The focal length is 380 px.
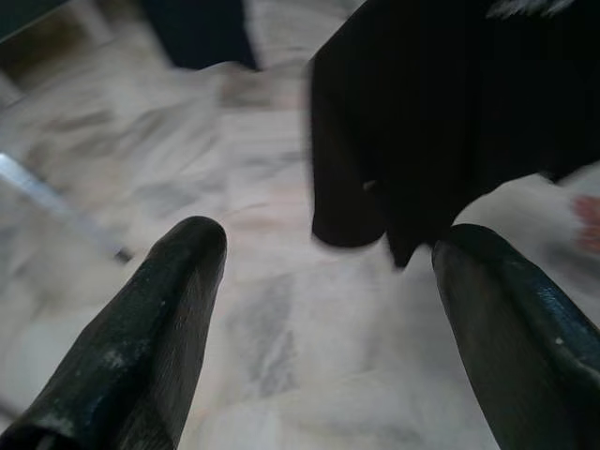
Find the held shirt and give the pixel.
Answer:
[421,122]

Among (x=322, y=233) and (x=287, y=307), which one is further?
(x=287, y=307)

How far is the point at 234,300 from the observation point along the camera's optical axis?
84.5 centimetres

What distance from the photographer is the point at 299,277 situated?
33.58 inches

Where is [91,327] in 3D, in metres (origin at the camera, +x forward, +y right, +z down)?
(0.059, -0.034, 0.016)

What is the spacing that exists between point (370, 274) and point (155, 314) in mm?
802

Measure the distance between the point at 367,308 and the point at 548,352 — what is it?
2.525 feet

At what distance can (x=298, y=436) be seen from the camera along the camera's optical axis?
704mm

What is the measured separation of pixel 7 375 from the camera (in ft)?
2.67

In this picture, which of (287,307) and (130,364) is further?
(287,307)

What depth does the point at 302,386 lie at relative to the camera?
74.6cm

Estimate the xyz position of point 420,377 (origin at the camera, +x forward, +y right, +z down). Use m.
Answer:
(0.750, 0.235, 0.302)

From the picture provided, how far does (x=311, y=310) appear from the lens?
81.5 centimetres

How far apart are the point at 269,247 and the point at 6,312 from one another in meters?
0.65

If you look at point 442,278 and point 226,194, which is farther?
point 226,194

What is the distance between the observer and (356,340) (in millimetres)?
779

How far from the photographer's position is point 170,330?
0.06 m
